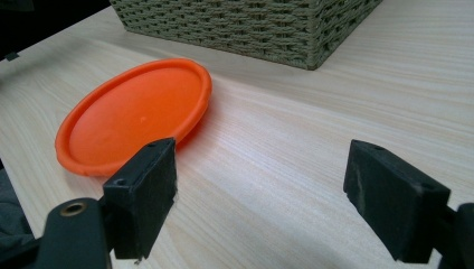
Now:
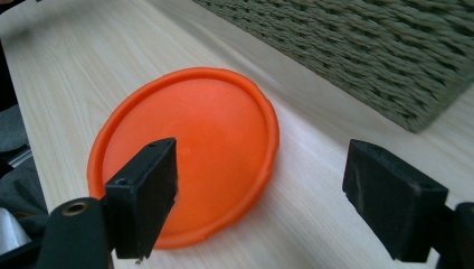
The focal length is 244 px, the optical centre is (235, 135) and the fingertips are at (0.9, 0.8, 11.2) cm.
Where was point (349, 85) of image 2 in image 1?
[263, 52]
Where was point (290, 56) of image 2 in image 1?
[222, 49]
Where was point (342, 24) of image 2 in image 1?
[243, 5]
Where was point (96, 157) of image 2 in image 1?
[62, 141]
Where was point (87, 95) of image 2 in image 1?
[55, 108]
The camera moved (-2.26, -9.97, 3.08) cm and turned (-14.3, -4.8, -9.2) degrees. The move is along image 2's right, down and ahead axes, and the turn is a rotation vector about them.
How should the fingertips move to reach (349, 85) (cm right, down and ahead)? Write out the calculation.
In image 1: (263, 52)
Lens distortion: small
With the camera's turn undone = (263, 52) rotated by (14.3, 4.8, 9.2) degrees = (309, -17)
Parallax in y = -17 - 85 = -102 px
Pixels from centre = -17 - 135 = -152 px
Depth = (focal length * move down - pixels from centre * move ahead) / parallax = (244 * (-9.97) - (-152) * 3.08) / (-102) = (-2432.68 - (-468.16)) / (-102) = -1964.52 / (-102) = 19.3 cm
Right of the camera = (x - centre x) * depth / focal length = (349 - 235) * 19.3 / 244 = 9.0 cm
Down from the camera = (y - centre y) * depth / focal length = (85 - 135) * 19.3 / 244 = -4.0 cm
From the fingertips = (right, down, depth) - fingertips = (9.0, -4.0, 19.3) - (0.9, 0.8, 11.2) = (8.1, -4.8, 8.1) cm
If I closed now, would that point be between the fingertips? no
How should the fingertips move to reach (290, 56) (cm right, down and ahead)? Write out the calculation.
In image 1: (222, 49)
Lens distortion: small
With the camera's turn undone = (222, 49) rotated by (14.3, 4.8, 9.2) degrees = (263, -27)
Parallax in y = -27 - 56 = -83 px
Pixels from centre = -27 - 135 = -162 px
Depth = (focal length * move down - pixels from centre * move ahead) / parallax = (244 * (-9.97) - (-162) * 3.08) / (-83) = (-2432.68 - (-498.96)) / (-83) = -1933.72 / (-83) = 23.3 cm
Right of the camera = (x - centre x) * depth / focal length = (290 - 235) * 23.3 / 244 = 5.3 cm
Down from the camera = (y - centre y) * depth / focal length = (56 - 135) * 23.3 / 244 = -7.5 cm
From the fingertips = (right, down, depth) - fingertips = (5.3, -7.5, 23.3) - (0.9, 0.8, 11.2) = (4.4, -8.3, 12.1) cm
If I closed now, would that point be between the fingertips? no
